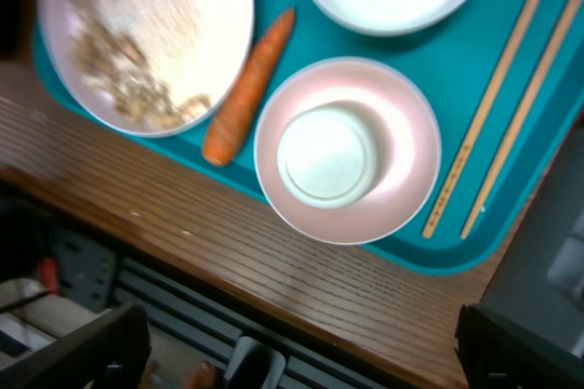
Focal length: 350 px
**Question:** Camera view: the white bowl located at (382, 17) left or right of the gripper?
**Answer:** right

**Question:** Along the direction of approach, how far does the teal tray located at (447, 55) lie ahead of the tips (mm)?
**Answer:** 192

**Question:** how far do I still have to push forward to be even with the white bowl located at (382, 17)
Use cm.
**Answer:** 16.8

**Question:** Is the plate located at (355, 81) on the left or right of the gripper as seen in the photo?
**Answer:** right

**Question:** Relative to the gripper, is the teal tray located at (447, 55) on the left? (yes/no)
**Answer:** no

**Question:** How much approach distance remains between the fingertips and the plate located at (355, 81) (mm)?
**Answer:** 159

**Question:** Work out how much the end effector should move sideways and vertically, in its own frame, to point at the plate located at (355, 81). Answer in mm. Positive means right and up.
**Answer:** [32, 43]

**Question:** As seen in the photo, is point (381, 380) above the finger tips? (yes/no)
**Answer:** no

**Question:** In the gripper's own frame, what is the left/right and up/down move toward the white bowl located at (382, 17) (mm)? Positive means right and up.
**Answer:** [47, 80]

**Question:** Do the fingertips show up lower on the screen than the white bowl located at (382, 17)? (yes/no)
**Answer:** yes

